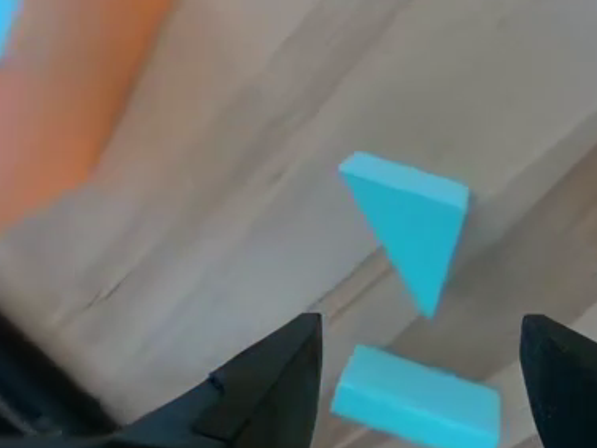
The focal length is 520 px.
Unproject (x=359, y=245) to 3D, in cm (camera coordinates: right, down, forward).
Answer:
(2.4, 0.8, 19.7)

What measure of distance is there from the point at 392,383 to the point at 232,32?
5.49 inches

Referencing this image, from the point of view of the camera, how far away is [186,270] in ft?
0.747

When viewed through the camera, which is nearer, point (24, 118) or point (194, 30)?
point (24, 118)

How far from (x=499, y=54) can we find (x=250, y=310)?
139 mm

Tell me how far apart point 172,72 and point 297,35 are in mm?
51

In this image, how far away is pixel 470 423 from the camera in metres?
0.172

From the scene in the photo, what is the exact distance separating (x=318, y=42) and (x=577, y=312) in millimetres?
134

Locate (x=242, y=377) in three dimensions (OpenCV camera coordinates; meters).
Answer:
(-0.008, 0.022, 0.076)

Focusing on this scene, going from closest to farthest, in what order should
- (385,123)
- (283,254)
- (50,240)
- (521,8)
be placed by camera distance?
(521,8) < (385,123) < (283,254) < (50,240)

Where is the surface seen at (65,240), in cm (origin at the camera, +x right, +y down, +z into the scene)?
(-10.0, 0.8, 24.4)

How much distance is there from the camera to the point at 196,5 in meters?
0.192

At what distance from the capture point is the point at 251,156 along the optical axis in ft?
0.662

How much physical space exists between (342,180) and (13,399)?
19.5 centimetres

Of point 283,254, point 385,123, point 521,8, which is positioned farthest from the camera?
point 283,254

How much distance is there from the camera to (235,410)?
0.066 metres

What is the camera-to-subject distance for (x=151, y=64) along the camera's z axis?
20.5 centimetres

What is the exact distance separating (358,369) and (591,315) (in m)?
0.089

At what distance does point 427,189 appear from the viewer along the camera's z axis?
0.162m

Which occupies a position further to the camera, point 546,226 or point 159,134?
point 159,134

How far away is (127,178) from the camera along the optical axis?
223mm

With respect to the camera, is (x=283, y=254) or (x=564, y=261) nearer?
(x=564, y=261)

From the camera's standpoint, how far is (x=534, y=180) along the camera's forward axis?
0.549ft
